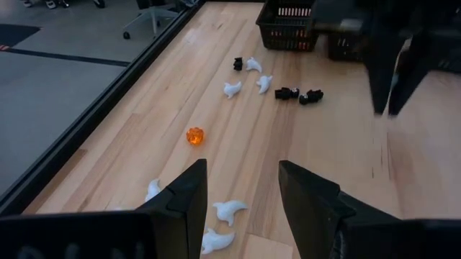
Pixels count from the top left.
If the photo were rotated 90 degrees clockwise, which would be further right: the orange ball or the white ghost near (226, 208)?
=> The orange ball
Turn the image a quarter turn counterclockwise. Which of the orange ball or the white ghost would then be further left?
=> The orange ball
